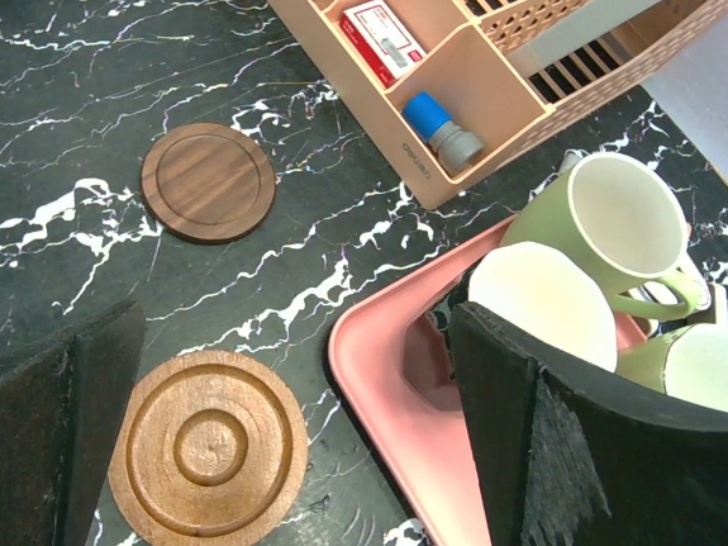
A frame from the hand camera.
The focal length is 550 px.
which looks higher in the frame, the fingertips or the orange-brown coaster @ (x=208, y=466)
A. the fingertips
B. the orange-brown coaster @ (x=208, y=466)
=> A
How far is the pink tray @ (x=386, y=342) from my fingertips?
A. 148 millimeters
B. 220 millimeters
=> B
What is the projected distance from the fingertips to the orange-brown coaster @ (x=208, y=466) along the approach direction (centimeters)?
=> 2.0 centimeters.
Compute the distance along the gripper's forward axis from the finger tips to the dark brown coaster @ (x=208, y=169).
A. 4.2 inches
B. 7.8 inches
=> B
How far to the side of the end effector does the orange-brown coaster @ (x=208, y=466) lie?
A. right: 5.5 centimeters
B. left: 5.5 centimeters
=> B
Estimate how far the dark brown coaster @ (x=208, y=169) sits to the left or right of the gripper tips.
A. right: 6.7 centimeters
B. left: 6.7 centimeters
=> B
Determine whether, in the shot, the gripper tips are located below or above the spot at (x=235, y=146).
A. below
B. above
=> A
